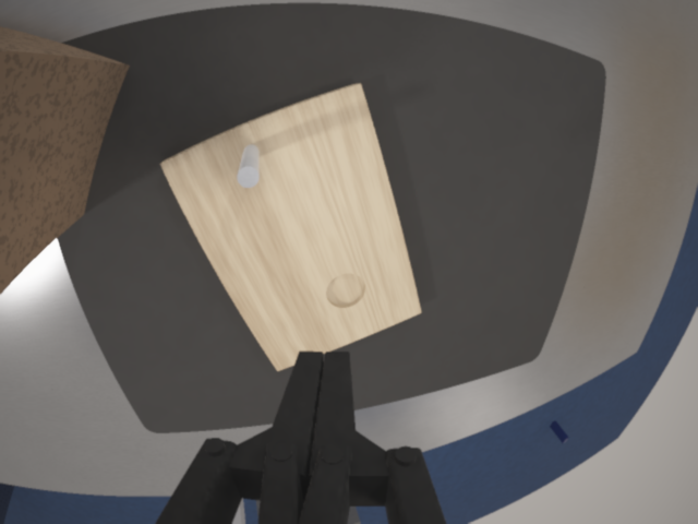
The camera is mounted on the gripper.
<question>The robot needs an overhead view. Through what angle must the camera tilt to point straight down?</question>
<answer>about 31°</answer>
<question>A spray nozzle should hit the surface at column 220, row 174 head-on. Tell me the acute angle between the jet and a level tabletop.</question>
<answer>about 90°</answer>
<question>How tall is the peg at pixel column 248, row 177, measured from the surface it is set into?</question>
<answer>about 3 in</answer>
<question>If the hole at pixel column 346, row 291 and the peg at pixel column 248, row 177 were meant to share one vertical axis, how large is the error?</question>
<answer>about 5 in</answer>
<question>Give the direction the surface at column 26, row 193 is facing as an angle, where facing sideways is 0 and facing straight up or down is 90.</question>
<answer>about 0°</answer>
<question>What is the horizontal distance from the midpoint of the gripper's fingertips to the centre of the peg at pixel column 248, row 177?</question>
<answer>about 2 in</answer>
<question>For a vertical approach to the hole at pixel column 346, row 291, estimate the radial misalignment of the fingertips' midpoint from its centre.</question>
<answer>about 3 in</answer>
